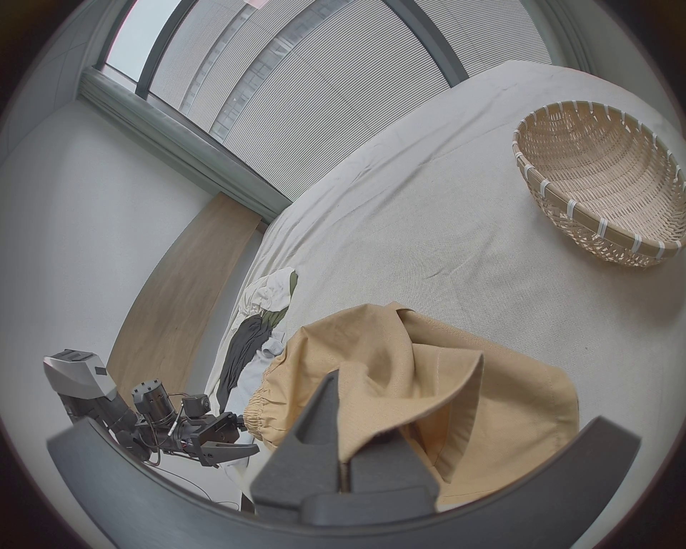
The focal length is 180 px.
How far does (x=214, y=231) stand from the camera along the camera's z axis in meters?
1.036

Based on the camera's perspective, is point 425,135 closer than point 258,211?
Yes

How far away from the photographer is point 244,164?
1112 mm

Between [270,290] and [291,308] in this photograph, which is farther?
[270,290]

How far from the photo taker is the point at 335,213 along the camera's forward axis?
589 millimetres

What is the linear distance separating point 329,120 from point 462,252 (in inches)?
44.36

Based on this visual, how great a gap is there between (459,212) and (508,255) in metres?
0.116

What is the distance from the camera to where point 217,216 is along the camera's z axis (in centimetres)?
108.3

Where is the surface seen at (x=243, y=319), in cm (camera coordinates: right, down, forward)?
(-35.0, 15.5, 60.0)

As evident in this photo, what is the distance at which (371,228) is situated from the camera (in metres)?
0.411

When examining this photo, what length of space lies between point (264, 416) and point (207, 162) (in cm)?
142.6

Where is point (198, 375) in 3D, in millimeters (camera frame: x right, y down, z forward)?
(-708, 491, 697)

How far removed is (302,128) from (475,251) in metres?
1.198

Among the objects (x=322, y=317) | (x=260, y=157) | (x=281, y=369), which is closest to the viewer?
(x=281, y=369)

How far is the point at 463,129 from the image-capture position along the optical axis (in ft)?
1.162

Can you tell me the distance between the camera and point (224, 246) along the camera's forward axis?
1058 millimetres

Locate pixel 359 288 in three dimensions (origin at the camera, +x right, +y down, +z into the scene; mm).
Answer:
(33, 23, 343)

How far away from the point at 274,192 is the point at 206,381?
4.046ft

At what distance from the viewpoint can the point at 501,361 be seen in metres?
0.114

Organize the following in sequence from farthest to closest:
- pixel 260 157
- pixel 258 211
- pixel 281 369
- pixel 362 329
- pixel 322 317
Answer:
pixel 258 211 > pixel 260 157 > pixel 322 317 > pixel 281 369 > pixel 362 329

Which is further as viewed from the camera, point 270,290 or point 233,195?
point 233,195

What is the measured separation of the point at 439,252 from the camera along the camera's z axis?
25.8cm

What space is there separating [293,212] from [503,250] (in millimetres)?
1035
